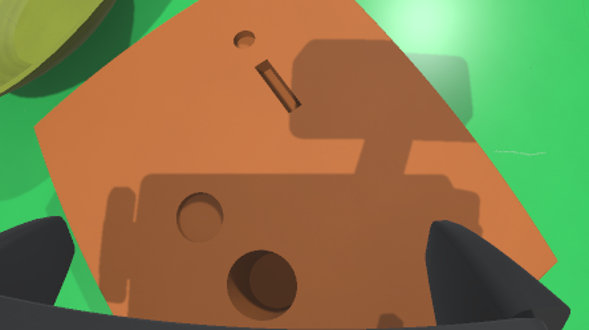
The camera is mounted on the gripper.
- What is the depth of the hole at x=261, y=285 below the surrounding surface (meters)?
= 0.035
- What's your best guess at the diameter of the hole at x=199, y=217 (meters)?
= 0.017
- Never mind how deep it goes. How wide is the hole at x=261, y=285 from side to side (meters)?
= 0.023
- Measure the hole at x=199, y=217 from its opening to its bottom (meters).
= 0.003
